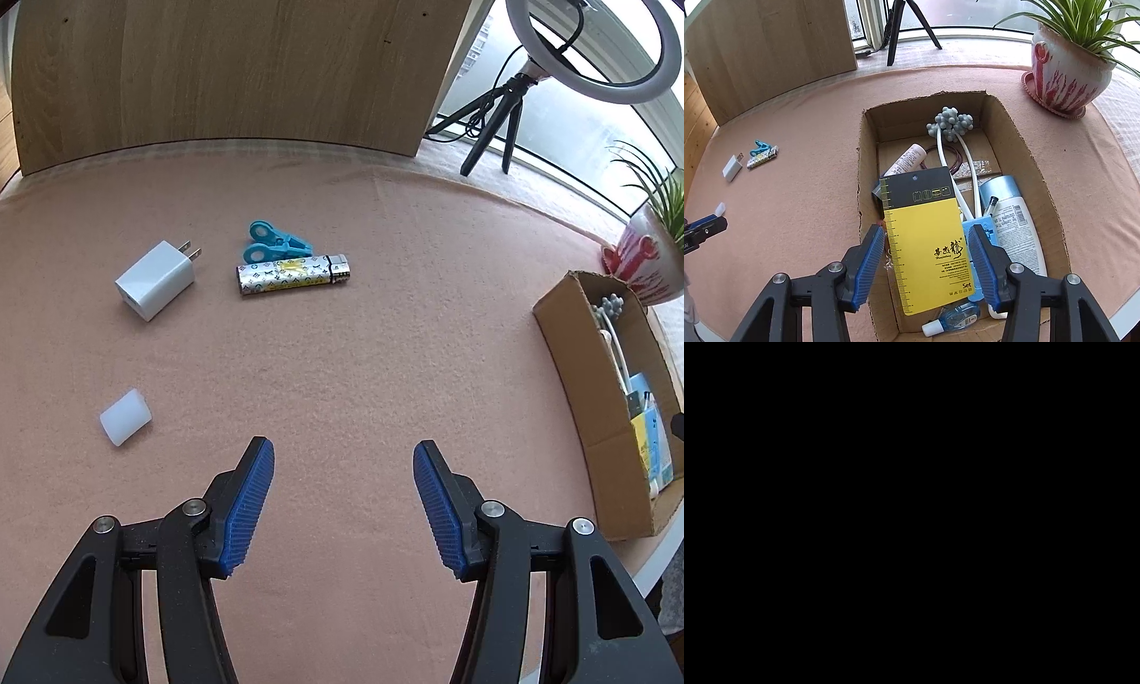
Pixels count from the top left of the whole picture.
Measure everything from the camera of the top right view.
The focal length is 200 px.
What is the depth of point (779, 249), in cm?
20.6
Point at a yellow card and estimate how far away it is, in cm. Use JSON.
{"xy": [926, 244], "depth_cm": 11.7}
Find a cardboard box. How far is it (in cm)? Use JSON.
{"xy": [1037, 176], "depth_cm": 17.4}
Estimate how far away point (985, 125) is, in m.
0.265
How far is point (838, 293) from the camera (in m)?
0.063
